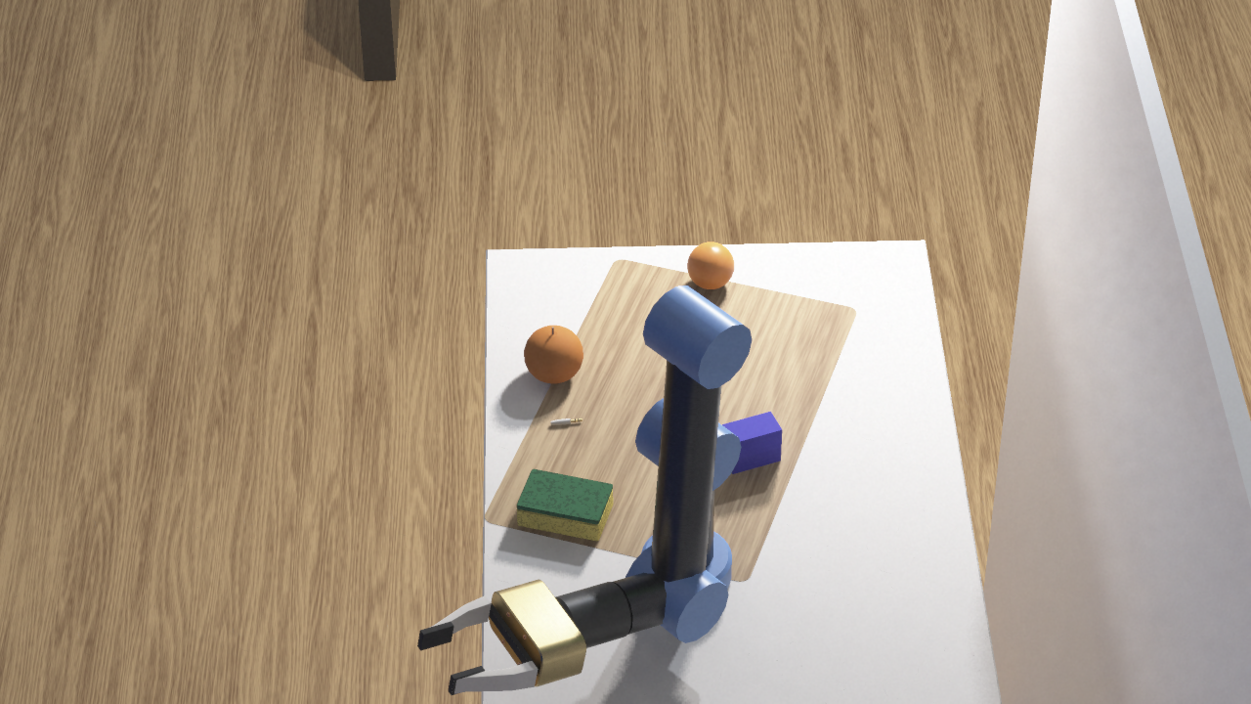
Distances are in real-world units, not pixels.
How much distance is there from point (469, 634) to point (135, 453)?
660 mm

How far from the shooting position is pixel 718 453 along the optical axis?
2.93 m

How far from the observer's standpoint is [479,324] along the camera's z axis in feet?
15.45

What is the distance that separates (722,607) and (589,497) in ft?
0.78

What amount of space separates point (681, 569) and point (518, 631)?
18.5 cm

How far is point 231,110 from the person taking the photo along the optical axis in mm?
5137

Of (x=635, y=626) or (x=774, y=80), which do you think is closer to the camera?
(x=635, y=626)

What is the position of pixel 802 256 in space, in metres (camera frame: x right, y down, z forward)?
(0.216, -0.116, 3.487)

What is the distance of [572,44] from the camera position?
528.1cm

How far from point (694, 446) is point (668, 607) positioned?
0.18m

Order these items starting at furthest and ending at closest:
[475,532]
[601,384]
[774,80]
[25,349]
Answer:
[774,80]
[25,349]
[475,532]
[601,384]

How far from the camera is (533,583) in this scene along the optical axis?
9.552 ft

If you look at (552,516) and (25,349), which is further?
(25,349)

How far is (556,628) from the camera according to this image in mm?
2866

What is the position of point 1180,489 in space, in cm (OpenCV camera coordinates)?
(51.3, 12.7, 265.2)

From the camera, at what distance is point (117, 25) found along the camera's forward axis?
5331 millimetres

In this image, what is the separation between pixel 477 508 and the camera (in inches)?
172.97
